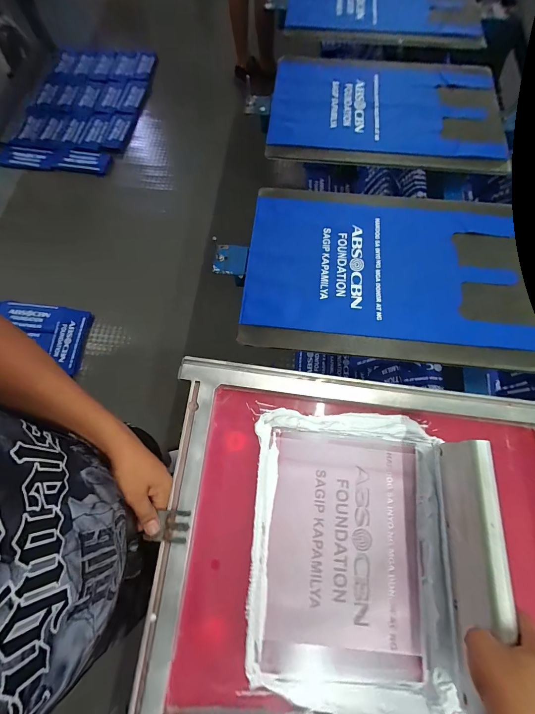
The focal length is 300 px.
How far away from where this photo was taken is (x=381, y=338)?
58.0 centimetres

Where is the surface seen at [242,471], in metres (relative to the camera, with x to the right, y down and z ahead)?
(-0.038, 0.176, 0.458)

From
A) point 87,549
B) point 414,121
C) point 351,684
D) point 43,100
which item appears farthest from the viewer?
point 43,100

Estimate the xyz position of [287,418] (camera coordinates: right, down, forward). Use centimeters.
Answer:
(3.3, 9.9, 48.5)

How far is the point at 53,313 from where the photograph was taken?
1.451m

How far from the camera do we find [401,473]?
47.5 cm

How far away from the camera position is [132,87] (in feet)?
6.554

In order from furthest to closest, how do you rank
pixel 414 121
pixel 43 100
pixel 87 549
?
pixel 43 100
pixel 414 121
pixel 87 549

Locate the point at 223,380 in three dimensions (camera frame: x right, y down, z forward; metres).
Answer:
(-0.071, 0.037, 0.476)

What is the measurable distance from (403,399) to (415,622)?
310mm

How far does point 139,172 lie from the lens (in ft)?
6.030

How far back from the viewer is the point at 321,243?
0.659 metres

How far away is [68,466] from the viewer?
0.908 ft

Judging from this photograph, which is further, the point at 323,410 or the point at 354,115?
the point at 354,115

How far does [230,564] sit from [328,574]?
139mm

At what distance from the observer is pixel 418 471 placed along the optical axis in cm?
48.3

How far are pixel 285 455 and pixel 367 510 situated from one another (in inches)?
5.86

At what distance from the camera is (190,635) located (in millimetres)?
394

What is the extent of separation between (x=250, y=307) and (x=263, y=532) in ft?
1.289

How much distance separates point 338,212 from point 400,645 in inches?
30.32

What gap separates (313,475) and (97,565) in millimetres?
295

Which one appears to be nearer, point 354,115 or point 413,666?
point 413,666
